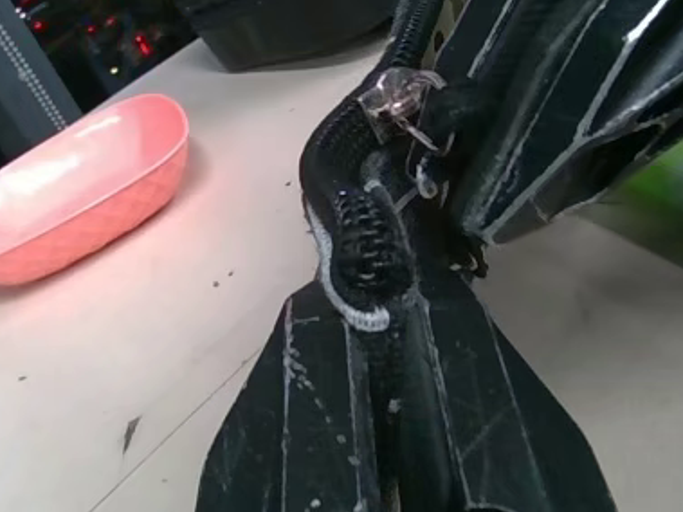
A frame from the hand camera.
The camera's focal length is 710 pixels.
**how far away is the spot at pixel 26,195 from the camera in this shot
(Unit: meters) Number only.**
0.421

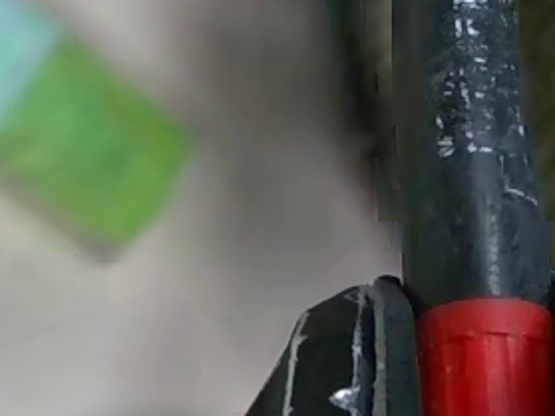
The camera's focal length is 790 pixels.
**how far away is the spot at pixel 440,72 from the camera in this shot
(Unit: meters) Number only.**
0.098

